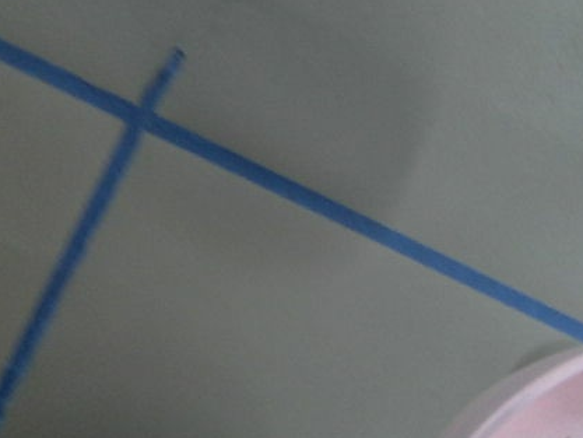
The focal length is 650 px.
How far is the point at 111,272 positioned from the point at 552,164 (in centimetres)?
24.0

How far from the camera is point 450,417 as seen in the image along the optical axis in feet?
1.142

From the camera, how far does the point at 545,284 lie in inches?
13.89

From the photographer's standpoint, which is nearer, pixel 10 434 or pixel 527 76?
pixel 10 434

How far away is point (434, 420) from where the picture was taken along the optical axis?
1.139 feet

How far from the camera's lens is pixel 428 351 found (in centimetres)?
34.6

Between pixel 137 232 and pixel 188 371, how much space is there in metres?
0.075

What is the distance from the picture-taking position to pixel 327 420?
1.117 feet

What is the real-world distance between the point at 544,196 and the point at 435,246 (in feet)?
0.222

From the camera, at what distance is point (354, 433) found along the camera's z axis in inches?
13.48

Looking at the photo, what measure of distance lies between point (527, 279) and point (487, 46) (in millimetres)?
127

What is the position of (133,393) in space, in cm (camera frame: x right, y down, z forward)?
(-8.0, 8.8, 32.9)

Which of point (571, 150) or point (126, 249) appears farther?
point (571, 150)

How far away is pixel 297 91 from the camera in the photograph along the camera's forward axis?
0.336 metres

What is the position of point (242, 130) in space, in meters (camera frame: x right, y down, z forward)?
(-0.024, -0.044, 0.333)

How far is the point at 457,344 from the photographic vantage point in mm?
348

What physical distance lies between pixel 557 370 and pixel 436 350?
184 millimetres

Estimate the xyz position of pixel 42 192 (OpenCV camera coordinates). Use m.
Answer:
(-0.119, -0.012, 0.323)

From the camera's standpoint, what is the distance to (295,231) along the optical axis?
337 mm

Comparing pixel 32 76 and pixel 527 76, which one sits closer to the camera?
pixel 32 76

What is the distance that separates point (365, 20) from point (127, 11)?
0.117 meters
